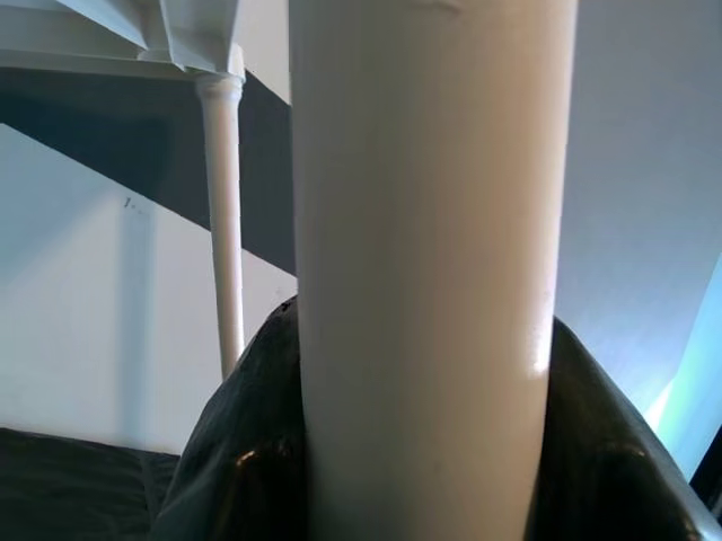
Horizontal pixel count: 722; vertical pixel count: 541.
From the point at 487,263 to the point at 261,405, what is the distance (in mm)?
35

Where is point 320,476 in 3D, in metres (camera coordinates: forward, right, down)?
(0.062, -0.005, 0.029)

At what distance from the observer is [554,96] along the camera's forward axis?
0.057 m

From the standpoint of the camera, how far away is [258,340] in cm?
7.4

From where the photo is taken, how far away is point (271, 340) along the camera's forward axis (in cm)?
7.2

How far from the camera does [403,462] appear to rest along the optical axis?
0.058 m

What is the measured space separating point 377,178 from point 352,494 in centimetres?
4.1

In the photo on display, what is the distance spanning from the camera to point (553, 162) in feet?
0.193

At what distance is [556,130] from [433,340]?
0.103ft

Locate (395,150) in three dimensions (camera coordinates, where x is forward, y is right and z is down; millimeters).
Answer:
(55, 4, -14)

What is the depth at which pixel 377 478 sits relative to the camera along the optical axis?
0.193ft

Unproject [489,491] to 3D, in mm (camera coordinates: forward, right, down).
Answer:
(59, 17, 29)

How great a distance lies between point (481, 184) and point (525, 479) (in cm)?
4.0

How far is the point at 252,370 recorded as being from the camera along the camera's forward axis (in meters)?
0.068

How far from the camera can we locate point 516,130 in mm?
56

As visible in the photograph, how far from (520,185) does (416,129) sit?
0.049ft

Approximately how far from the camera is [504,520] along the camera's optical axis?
0.060 meters

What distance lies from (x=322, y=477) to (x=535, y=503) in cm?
3.0
